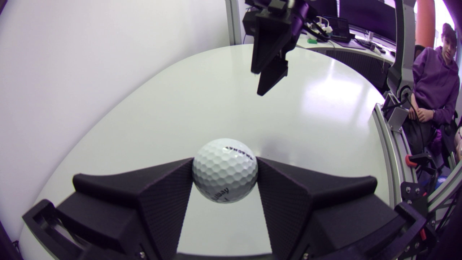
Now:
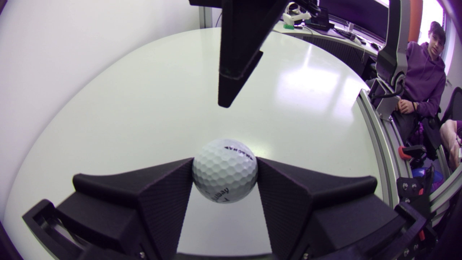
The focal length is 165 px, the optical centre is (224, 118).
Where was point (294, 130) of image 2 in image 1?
[315, 141]
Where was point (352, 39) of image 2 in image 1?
[372, 49]
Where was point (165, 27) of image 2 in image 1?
[197, 43]
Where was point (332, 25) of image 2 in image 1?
[353, 35]
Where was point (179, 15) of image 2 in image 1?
[209, 31]
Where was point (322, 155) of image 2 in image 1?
[338, 162]
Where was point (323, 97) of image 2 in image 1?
[342, 112]
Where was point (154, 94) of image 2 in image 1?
[195, 109]
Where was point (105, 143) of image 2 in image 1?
[153, 150]
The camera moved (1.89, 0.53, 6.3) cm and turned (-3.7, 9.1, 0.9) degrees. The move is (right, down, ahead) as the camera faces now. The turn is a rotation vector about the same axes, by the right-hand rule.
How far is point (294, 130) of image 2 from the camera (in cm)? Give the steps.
Match in image 1: (315, 141)
Lens distortion: too large to triangulate
Estimated depth ~ 28.2 cm
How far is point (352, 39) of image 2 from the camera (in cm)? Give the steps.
Match in image 1: (372, 49)
Lens distortion: too large to triangulate
Estimated depth ~ 93.5 cm
